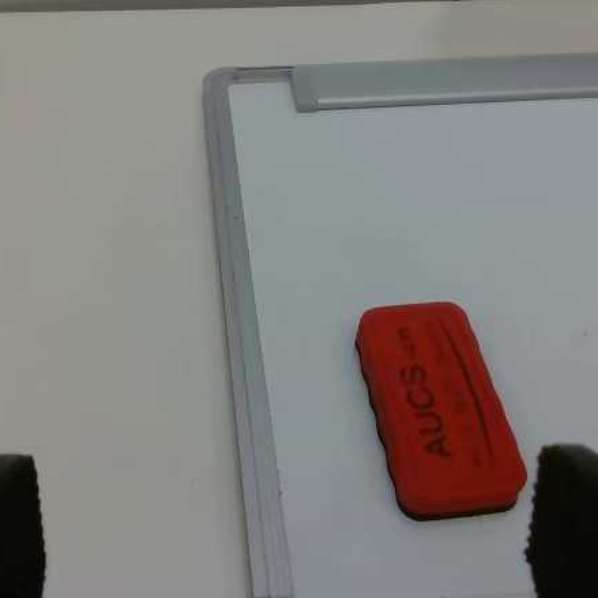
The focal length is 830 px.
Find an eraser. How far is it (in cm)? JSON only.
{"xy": [439, 409], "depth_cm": 39.8}
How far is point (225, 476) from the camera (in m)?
0.395
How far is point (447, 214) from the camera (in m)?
0.512
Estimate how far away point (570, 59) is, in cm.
61.0
